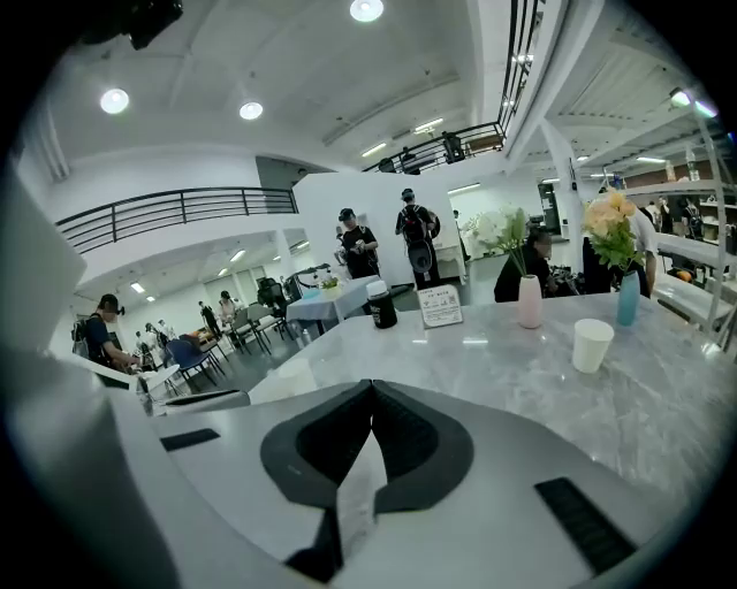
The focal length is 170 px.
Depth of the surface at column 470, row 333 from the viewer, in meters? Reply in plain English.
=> Measured from the camera, the surface at column 470, row 333 is 0.421 meters away.
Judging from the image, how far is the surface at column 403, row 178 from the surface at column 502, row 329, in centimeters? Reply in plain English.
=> Going straight from the surface at column 403, row 178 to the surface at column 502, row 329 covers 382.2 centimeters.
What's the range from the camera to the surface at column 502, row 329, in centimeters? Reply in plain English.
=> Seen from the camera, the surface at column 502, row 329 lies at a depth of 38.1 centimeters.
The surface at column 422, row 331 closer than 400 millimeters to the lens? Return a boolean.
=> false
